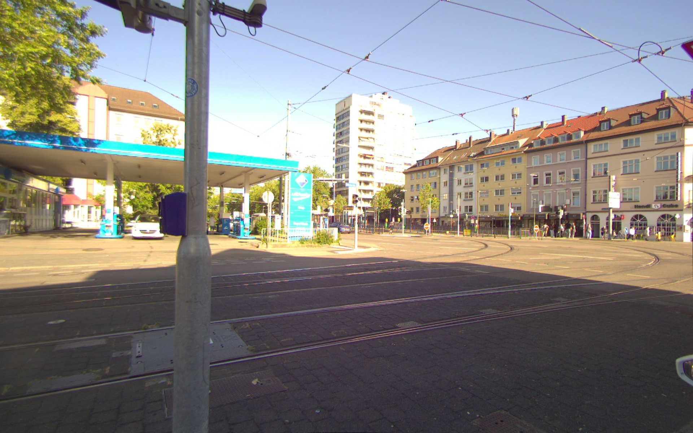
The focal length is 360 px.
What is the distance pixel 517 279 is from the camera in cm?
851

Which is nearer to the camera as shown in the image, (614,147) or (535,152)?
(614,147)

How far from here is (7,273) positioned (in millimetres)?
8942

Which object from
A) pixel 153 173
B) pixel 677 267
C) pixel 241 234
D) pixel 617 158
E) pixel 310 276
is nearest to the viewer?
pixel 310 276

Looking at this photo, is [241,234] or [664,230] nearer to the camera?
[241,234]

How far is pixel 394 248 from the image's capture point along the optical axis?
59.3 feet

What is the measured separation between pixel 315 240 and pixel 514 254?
9859 mm

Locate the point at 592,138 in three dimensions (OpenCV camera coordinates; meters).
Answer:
(36.85, -11.79, 53.90)

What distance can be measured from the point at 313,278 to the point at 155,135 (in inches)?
2063

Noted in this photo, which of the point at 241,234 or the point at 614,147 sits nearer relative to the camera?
the point at 241,234

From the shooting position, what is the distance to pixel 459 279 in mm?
8179

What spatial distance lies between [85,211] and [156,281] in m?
48.2

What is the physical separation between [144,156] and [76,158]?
4.91m

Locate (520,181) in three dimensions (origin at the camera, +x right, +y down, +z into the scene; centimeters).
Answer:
(3086, -649, 6410)

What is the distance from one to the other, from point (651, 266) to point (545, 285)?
647 cm

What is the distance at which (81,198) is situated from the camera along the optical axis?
149 ft

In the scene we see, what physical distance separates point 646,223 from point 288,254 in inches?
2115

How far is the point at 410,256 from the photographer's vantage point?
13459mm

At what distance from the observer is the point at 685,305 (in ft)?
20.3

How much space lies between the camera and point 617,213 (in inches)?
1986

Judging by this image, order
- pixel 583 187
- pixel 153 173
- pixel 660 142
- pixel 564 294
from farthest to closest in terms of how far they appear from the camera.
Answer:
pixel 583 187
pixel 660 142
pixel 153 173
pixel 564 294

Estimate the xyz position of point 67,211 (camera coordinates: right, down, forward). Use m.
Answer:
(-36.45, -0.88, 46.02)

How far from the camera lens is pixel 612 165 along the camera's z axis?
51.6 meters
